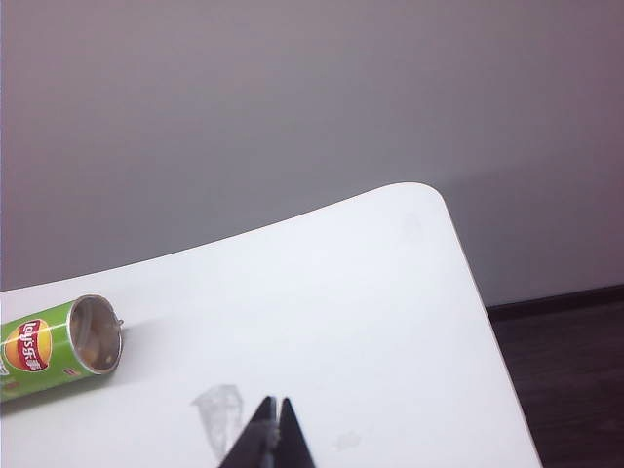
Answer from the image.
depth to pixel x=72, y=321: 0.371 meters
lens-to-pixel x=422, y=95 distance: 0.735 meters
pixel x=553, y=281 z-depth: 1.038 meters
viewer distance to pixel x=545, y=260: 0.994 meters
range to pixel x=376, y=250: 0.413 meters
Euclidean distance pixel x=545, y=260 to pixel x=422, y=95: 0.513 meters
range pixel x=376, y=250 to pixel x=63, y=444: 0.305 meters
